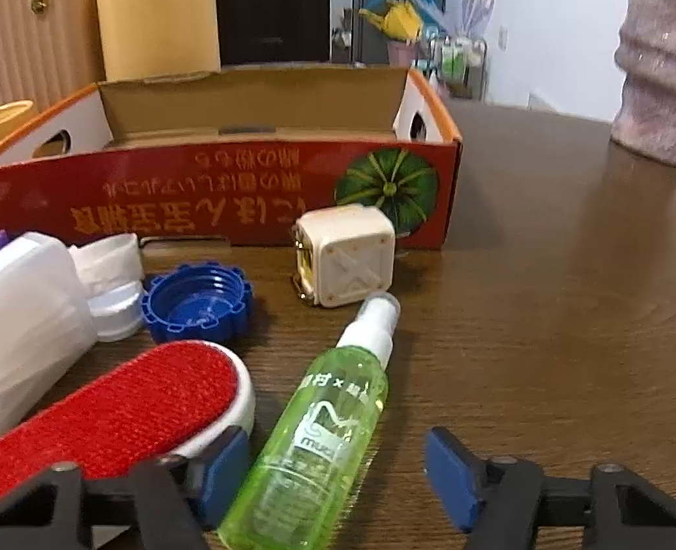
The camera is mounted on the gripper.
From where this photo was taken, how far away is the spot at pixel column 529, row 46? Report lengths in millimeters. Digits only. 1407
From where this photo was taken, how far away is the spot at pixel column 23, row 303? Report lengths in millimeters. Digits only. 170
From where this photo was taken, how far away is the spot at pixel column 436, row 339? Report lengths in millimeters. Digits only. 230
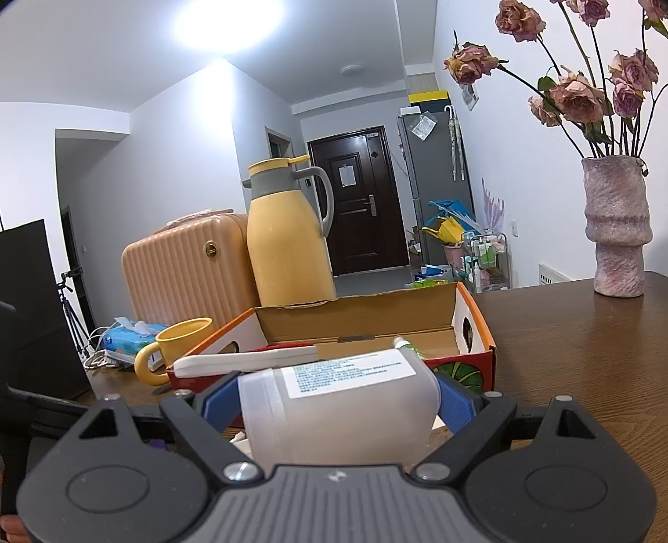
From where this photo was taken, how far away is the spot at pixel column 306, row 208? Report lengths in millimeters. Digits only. 564
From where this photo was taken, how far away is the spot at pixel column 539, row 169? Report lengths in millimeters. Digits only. 1158
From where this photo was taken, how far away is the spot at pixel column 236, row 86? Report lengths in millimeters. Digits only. 2840
